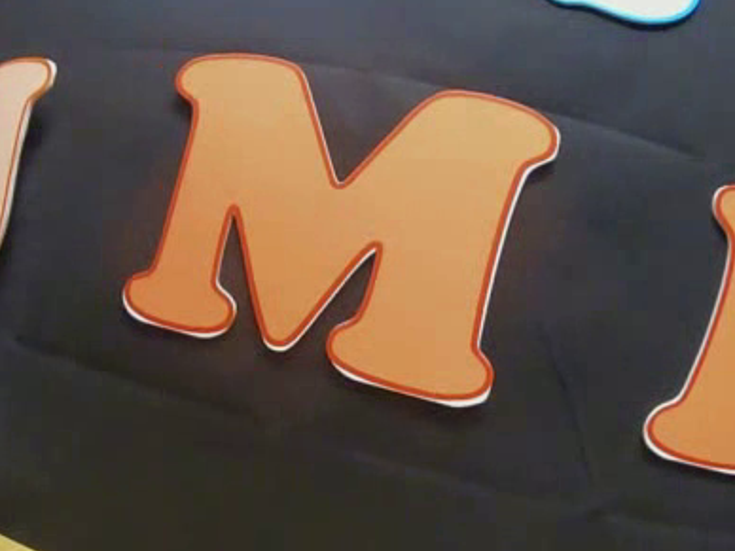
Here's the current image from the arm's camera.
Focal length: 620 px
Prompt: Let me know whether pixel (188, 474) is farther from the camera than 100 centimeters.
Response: no

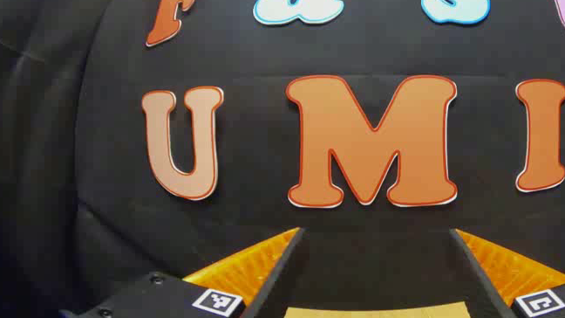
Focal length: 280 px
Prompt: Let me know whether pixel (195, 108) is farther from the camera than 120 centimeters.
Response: no

